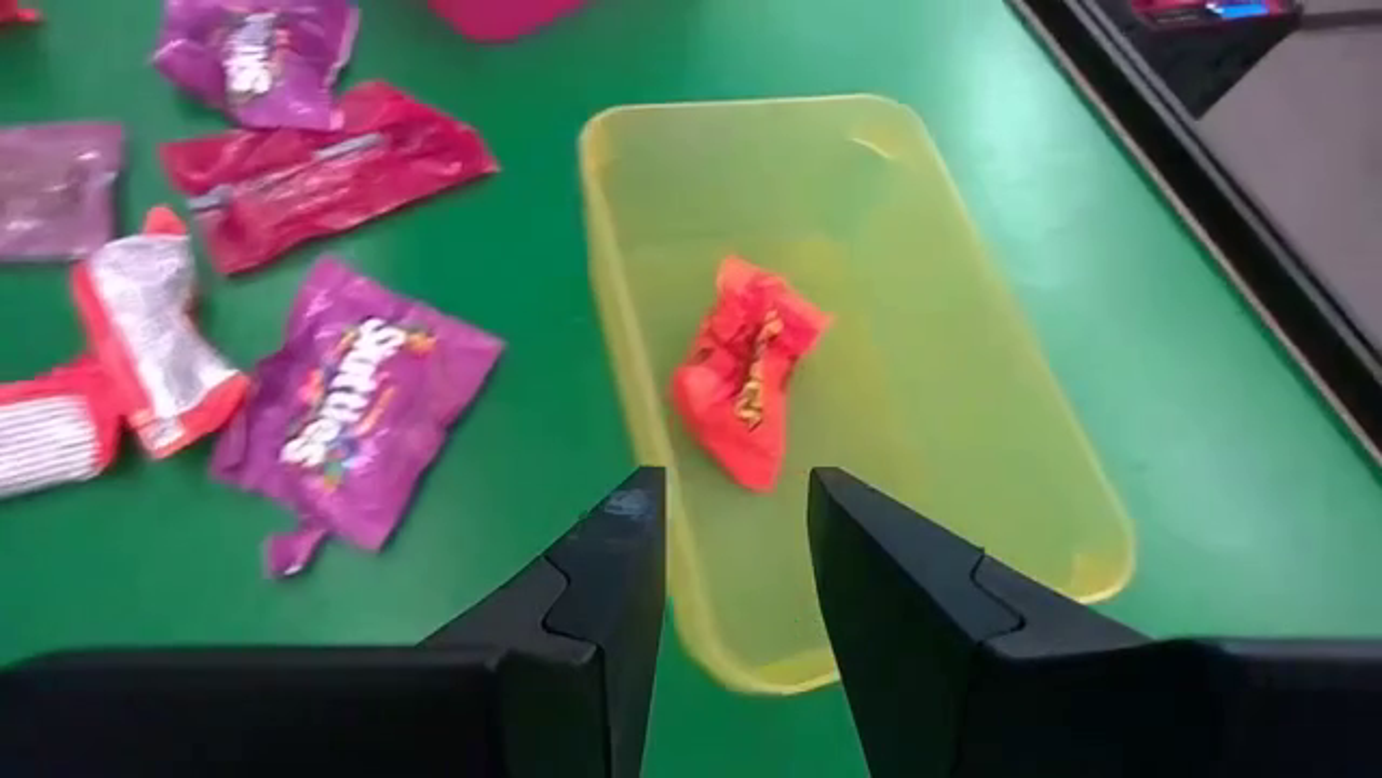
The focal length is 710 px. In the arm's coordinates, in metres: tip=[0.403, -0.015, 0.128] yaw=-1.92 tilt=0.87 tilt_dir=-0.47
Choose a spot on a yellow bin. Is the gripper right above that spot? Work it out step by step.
Yellow bin: at (1037, 467)
Going straight down, the gripper lands at: (691, 603)
Error right in the image: about 0.112 m
Error up in the image: about 0.047 m
Image right, in the arm's axes = (cos(yaw), sin(yaw)) = (cos(-1.92), sin(-1.92)) = (-0.342, -0.940)
Image up, in the arm's axes = (-sin(yaw), cos(yaw)) = (0.940, -0.342)
Move = error right * image right + error up * image up = 0.112 * (-0.342, -0.940) + 0.047 * (0.940, -0.342) = (0.006, -0.121) m
Target = tip + move = (0.403, -0.015) + (0.006, -0.121) = (0.409, -0.136) m
Length of the move = sqrt(0.006^2 + (-0.121)^2) = 0.121 m
Lined up (within 0.02 m)? 0.121 >= 0.02, so no
